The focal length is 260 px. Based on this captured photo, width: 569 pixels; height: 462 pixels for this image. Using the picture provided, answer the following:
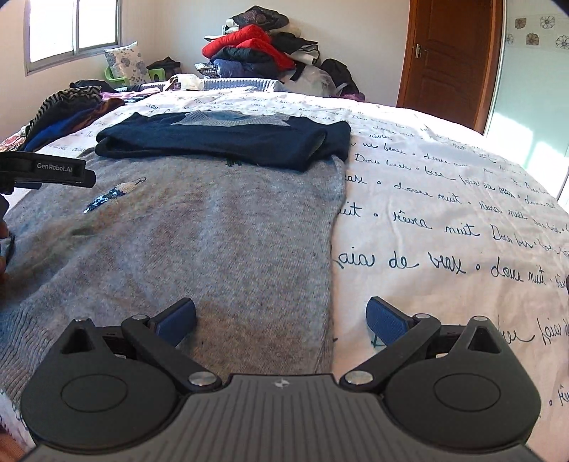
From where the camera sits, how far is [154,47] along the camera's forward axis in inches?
85.70

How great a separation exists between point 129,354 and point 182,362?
31mm

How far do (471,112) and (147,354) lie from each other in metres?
2.99

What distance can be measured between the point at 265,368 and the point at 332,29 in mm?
2683

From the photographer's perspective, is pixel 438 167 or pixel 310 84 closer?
pixel 438 167

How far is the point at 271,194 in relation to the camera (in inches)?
10.08

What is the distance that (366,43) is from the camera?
6.183 feet

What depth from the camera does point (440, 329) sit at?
0.262 feet

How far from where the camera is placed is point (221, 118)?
464 mm

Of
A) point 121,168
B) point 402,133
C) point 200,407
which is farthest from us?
point 402,133

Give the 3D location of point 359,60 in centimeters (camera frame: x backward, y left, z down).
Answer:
(-201.2, -72.4, -164.9)

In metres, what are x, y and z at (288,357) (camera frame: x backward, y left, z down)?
(-0.128, -0.004, 0.061)

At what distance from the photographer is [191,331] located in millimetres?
137

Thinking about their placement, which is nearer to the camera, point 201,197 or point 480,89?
point 201,197

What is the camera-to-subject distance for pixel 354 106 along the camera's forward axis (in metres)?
0.65

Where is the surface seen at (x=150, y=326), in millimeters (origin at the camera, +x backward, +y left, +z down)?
(-90, 50, 34)

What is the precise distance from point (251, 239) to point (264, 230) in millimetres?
15

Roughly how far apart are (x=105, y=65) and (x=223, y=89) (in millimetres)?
1771

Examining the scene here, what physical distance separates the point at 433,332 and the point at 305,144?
0.28 meters

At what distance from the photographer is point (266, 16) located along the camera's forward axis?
1568mm

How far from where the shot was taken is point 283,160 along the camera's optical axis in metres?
0.30

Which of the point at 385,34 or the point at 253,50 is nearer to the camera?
the point at 253,50

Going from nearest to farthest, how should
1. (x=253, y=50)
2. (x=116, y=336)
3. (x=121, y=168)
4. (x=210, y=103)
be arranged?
(x=116, y=336) < (x=121, y=168) < (x=210, y=103) < (x=253, y=50)
